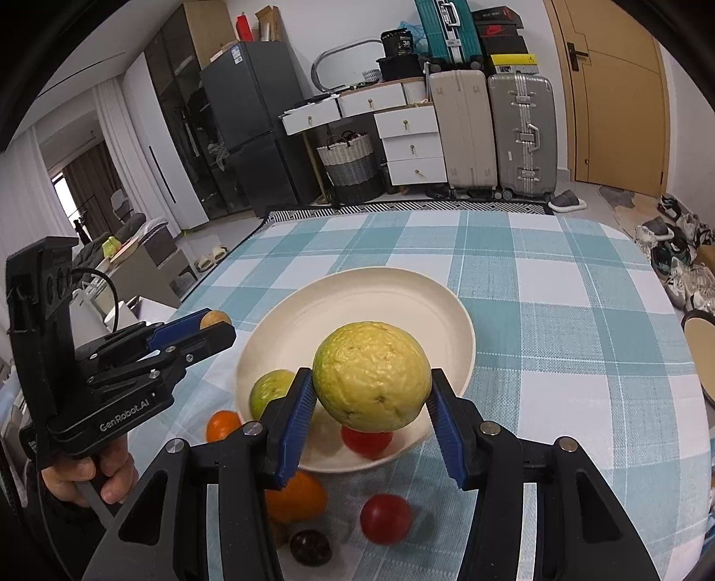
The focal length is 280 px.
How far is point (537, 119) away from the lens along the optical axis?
0.933 m

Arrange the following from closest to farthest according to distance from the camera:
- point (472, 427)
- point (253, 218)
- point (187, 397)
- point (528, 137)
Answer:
point (472, 427), point (187, 397), point (528, 137), point (253, 218)

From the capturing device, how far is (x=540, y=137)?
99.2 cm

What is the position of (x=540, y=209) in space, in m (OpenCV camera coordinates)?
(0.902, -0.532, 1.192)

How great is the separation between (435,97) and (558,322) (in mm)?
1437

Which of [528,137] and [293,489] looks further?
[528,137]

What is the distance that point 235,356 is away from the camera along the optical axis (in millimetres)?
272

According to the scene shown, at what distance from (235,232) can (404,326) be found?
2.315 meters

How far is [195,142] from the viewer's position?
5.756ft

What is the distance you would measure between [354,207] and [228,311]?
1.503 m

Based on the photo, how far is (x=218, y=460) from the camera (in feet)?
0.207

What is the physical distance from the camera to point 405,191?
165.3 centimetres

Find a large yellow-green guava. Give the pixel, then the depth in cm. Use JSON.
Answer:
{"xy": [372, 376], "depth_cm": 9.4}

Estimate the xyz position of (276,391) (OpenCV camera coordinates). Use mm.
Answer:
(-59, 52, 161)

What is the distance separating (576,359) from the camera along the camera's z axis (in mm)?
171

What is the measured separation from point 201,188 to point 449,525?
3.005 meters

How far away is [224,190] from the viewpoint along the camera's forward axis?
2114mm

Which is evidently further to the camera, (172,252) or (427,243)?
(172,252)
